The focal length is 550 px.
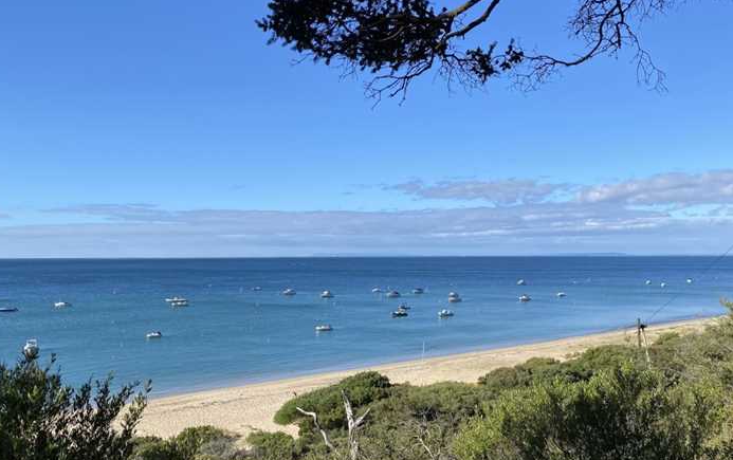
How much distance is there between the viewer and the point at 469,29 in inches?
171

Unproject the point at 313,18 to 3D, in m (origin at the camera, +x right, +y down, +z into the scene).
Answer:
(-0.44, -1.74, 4.57)

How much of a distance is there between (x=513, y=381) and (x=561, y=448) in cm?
1601

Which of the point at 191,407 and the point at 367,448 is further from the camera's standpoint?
the point at 191,407

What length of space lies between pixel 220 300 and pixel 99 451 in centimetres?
7502

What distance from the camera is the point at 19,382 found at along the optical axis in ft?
12.4

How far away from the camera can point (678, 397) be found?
227 inches

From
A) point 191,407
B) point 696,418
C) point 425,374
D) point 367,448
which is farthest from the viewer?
point 425,374

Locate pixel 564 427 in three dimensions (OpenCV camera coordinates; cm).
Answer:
(191, 192, 532)

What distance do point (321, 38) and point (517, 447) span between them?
14.5ft

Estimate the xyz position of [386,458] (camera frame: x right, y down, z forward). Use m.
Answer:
(0.35, 4.03, 9.54)

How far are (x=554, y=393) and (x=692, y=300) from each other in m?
83.2

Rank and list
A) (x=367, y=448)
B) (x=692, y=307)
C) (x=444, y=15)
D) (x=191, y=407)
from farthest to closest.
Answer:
(x=692, y=307)
(x=191, y=407)
(x=367, y=448)
(x=444, y=15)

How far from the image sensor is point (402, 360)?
3600cm

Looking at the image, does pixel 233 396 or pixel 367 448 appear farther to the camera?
pixel 233 396

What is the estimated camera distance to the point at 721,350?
13.2 m

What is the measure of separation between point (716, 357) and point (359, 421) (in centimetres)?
873

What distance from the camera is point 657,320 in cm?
5414

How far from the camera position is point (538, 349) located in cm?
3713

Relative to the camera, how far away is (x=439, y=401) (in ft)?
54.6

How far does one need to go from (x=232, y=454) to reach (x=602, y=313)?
57826 mm

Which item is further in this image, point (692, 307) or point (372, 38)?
point (692, 307)

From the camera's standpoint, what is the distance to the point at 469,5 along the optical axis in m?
4.15
